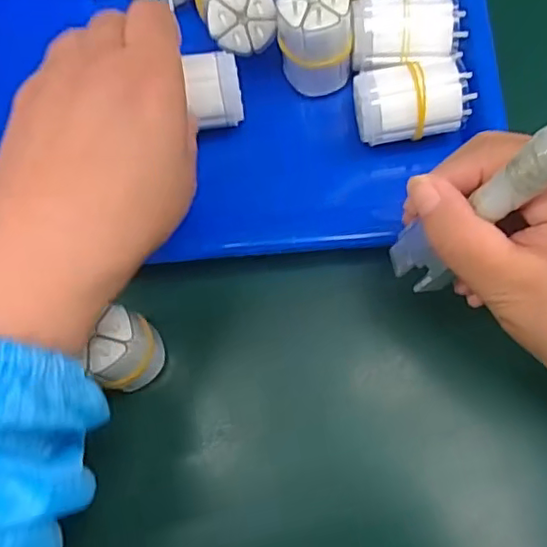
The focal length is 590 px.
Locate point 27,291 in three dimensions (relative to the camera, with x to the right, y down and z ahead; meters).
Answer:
(-0.084, 0.008, 0.221)

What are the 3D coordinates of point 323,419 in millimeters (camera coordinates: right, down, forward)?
(43, 120, 469)

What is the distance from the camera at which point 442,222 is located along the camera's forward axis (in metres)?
0.229

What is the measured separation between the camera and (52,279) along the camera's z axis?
226mm

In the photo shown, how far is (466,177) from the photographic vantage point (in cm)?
23.6

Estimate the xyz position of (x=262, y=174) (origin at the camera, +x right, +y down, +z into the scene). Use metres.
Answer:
(-0.004, -0.056, 0.369)

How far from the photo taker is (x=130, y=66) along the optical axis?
268mm

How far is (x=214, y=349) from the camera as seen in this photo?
0.391 metres

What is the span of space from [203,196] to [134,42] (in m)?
0.103

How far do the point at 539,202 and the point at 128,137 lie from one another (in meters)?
0.163

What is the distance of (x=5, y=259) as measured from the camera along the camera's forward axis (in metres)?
0.224

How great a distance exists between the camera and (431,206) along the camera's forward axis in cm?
23.3

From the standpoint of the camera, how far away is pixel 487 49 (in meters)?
0.351

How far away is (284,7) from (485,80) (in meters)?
0.119

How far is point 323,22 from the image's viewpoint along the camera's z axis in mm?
325
